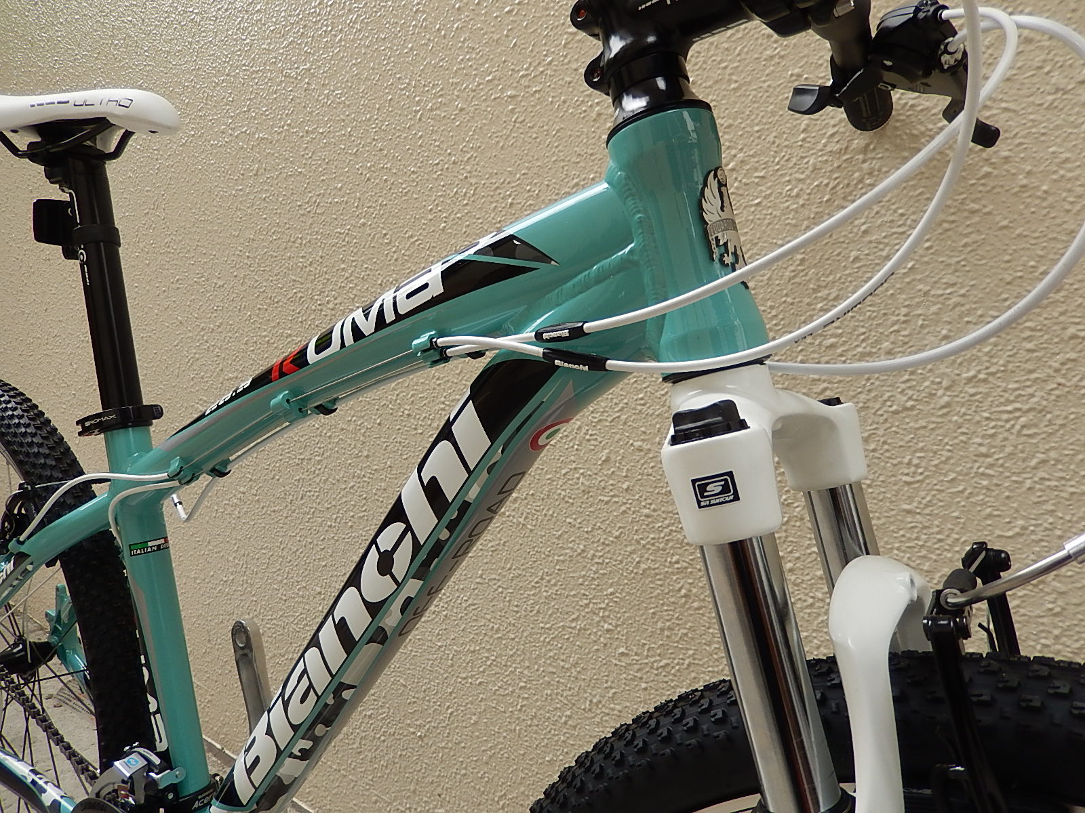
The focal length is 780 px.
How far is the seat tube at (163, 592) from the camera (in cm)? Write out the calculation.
Edges: (130, 429), (184, 795)
Actual size ≈ 31.6 cm
Size in the image = √((184 - 130)² + (795 - 429)²) = 370 px
Depth = focal length × actual size / size in the image = 780 × 31.6 / 370 = 66.6 cm
